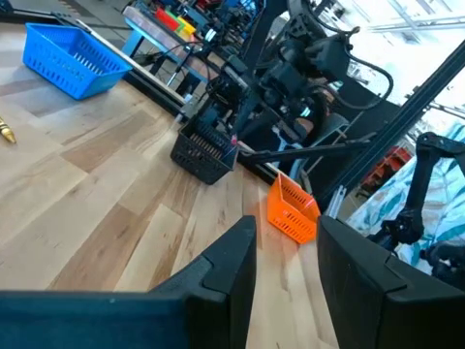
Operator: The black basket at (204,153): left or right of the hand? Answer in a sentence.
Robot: Relative to the end effector, the black basket at (204,153) falls on the left.
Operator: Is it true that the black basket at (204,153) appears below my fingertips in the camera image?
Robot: No.
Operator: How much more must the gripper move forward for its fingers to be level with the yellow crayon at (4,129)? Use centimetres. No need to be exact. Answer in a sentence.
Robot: The yellow crayon at (4,129) lies ahead of the gripper tips, along the gripper axis, by 22 cm.
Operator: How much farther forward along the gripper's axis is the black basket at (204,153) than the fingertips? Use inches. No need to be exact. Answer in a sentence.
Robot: For the fingertips to be even with the black basket at (204,153), the arm must advance 16 in.
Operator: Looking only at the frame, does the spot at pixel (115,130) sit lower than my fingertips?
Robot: No.
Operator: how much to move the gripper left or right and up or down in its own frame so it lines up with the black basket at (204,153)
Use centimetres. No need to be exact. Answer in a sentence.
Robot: The sideways and vertical offset from the gripper's axis to the black basket at (204,153) is 11 cm to the left and 9 cm down.
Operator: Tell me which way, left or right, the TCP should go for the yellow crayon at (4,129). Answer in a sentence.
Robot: To center on the yellow crayon at (4,129), the arm must translate left.
